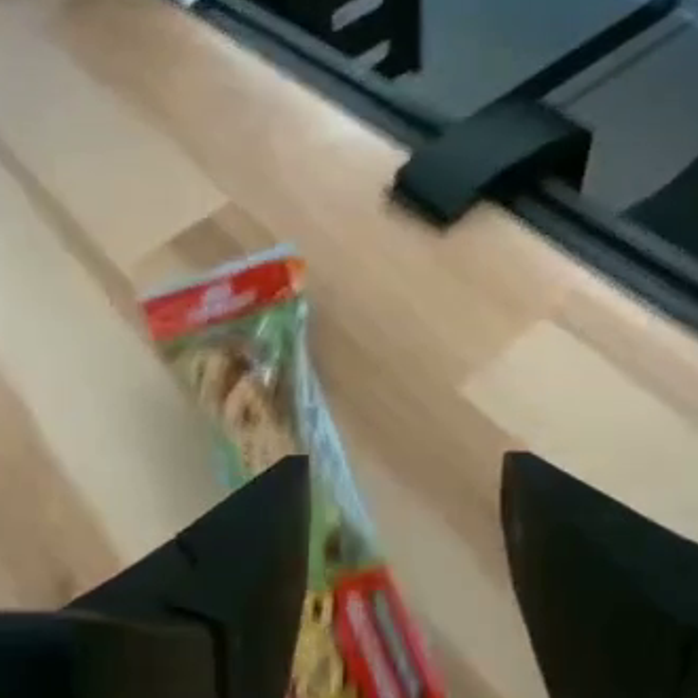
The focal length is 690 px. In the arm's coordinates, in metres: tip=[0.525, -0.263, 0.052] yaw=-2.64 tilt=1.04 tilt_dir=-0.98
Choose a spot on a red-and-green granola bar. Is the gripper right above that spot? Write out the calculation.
Red-and-green granola bar: at (233, 358)
Going straight down, the gripper lands at: (429, 596)
Error right in the image ≈ -0.042 m
Error up in the image ≈ 0.053 m
Image right, in the arm's axes = (cos(yaw), sin(yaw)) = (cos(-2.64), sin(-2.64)) = (-0.877, -0.481)
Image up, in the arm's axes = (-sin(yaw), cos(yaw)) = (0.481, -0.877)
Move = error right × image right + error up × image up = -0.042 × (-0.877, -0.481) + 0.053 × (0.481, -0.877) = (0.062, -0.026) m
Goal = tip + move = (0.525, -0.263) + (0.062, -0.026) = (0.587, -0.289) m
Length of the move = √(0.062² + (-0.026)²) = 0.067 m
Lined up (within 0.02 m)? 0.067 ≥ 0.02, so no
